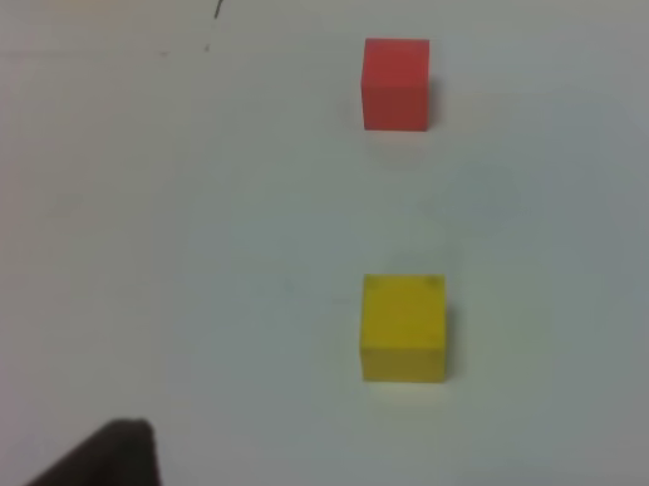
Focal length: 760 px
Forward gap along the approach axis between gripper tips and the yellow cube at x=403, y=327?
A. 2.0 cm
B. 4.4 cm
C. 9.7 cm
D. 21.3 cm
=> D
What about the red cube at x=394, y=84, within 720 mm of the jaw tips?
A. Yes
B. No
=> A
